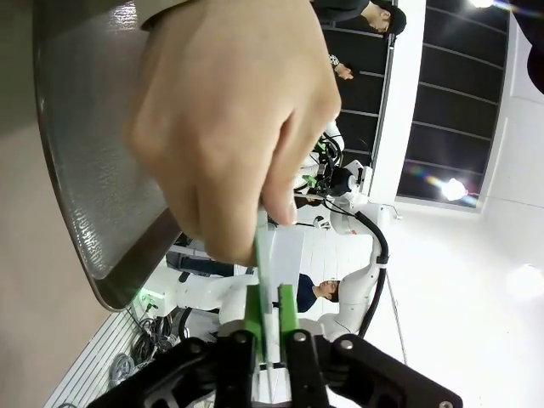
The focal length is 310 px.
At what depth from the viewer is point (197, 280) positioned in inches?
37.46

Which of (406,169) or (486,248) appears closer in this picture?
(486,248)

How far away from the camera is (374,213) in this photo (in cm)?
86.3

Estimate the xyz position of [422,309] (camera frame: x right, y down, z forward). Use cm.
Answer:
(199.1, 135.3, 359.0)

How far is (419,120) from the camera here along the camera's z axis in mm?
5527

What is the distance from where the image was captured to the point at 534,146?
4.014 metres

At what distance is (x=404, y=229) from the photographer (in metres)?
5.285

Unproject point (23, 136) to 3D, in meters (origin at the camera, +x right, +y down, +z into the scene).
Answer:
(-0.327, -0.094, 0.300)

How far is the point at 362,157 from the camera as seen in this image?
6.167 m

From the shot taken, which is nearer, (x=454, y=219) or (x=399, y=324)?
(x=399, y=324)

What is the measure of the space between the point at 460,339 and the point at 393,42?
516.9 cm

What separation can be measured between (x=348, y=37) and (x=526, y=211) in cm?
467.3

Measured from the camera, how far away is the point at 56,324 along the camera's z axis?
0.395 metres

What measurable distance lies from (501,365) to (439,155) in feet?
14.530

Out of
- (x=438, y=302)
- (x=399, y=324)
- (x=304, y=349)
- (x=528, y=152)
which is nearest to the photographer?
(x=304, y=349)

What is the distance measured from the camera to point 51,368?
0.368 m

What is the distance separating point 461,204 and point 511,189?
1404 mm
